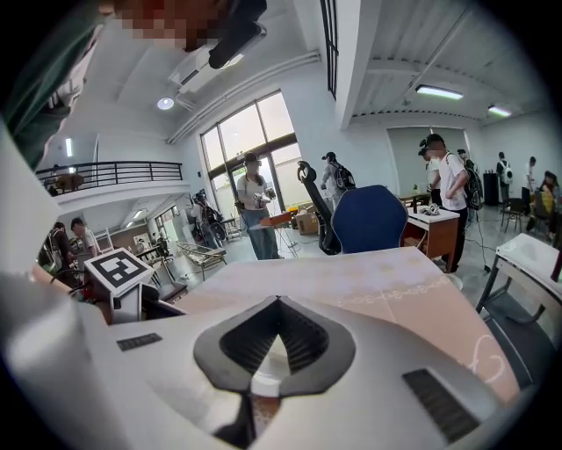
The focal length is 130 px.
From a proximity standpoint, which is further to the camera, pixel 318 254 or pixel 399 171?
pixel 399 171

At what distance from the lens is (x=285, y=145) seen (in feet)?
11.332

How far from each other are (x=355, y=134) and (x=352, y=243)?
3.363 metres

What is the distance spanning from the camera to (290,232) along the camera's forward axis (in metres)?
3.427

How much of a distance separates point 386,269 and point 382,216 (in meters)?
0.580

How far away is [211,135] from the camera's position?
4.001 metres

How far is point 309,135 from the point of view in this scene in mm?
3014

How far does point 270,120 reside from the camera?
11.078 feet

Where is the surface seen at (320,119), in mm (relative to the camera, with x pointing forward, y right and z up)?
(2773, 1035, 2878)

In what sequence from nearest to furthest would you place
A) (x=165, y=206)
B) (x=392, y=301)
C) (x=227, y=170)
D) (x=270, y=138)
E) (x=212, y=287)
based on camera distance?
(x=392, y=301)
(x=212, y=287)
(x=270, y=138)
(x=227, y=170)
(x=165, y=206)

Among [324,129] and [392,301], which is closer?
[392,301]

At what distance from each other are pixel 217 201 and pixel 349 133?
4792 mm

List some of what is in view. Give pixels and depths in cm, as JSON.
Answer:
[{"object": "blue chair", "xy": [368, 215], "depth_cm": 70.6}]

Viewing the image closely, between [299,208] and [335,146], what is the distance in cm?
186.2

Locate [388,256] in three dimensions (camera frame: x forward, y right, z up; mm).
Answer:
(273, 266, -62)

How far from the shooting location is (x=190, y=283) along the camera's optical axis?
1992 millimetres

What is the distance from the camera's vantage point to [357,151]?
107.26 inches

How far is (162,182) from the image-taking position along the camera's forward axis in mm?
3591
